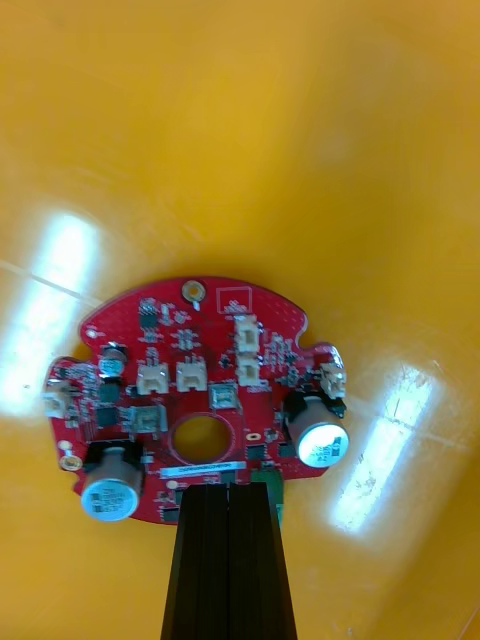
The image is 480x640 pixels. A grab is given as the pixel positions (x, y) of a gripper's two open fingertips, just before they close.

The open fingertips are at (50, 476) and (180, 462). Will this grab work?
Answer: Yes

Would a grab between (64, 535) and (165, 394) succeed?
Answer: Yes

